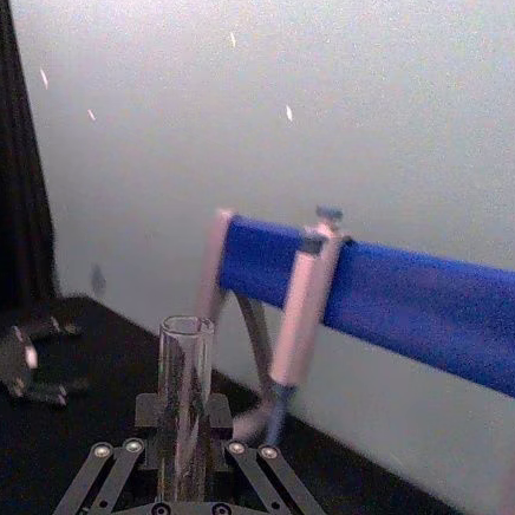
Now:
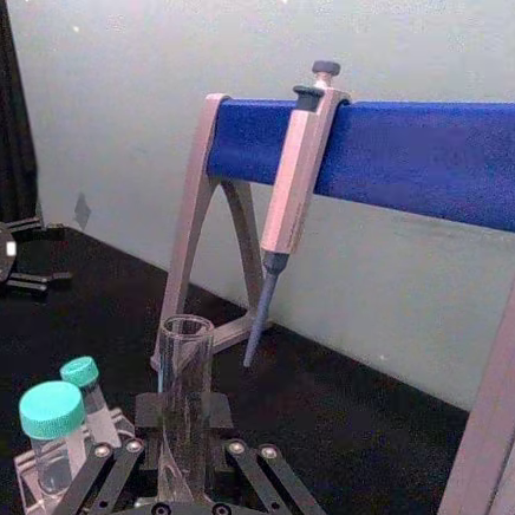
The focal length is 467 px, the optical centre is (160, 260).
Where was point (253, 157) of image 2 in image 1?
[263, 279]
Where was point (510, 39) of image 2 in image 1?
[503, 179]
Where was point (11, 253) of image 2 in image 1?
[31, 363]
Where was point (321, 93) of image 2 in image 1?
[325, 239]
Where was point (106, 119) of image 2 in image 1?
[121, 201]
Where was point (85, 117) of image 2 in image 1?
[101, 196]
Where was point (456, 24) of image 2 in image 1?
[452, 158]
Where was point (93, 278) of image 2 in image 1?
[110, 357]
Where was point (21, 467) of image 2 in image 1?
out of view
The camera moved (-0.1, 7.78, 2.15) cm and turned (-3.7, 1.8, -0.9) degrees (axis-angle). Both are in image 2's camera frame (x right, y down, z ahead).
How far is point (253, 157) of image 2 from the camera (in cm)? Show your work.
Same point in image 1: (263, 279)
Lens distortion: small
With the camera's turn undone = (263, 279) rotated by (3.7, -1.8, 0.9) degrees = (248, 250)
Parallax in y = 250 - 157 = 93 px
Pixels from centre = 250 - 260 = -10 px
Depth = (focal length · move down - pixels from centre · move ahead) / parallax = (467 · 7.78 - (-10) · 2.15) / 93 = (3633.26 - (-21.5)) / 93 = 3654.76 / 93 = 39.3 cm
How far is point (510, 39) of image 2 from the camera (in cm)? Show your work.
Same point in image 1: (503, 179)
Lens distortion: small
With the camera's turn undone = (503, 179) rotated by (3.7, -1.8, 0.9) degrees = (487, 155)
Parallax in y = 155 - 39 = 116 px
Pixels from centre = 155 - 260 = -105 px
Depth = (focal length · move down - pixels from centre · move ahead) / parallax = (467 · 7.78 - (-105) · 2.15) / 116 = (3633.26 - (-225.75)) / 116 = 3859.01 / 116 = 33.3 cm
